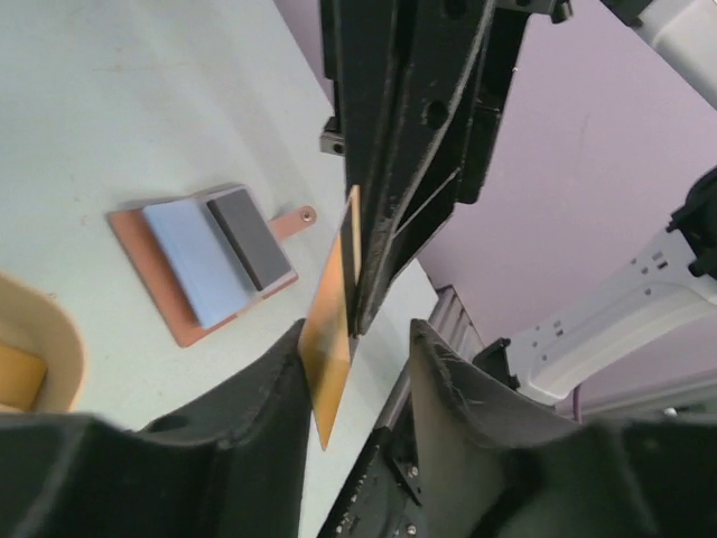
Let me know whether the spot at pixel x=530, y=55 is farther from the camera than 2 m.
no
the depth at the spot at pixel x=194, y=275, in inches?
13.9
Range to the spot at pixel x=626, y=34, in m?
0.614
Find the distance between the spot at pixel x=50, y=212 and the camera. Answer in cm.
29.8
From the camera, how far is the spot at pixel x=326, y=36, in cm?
17.2
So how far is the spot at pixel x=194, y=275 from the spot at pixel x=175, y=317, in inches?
1.3
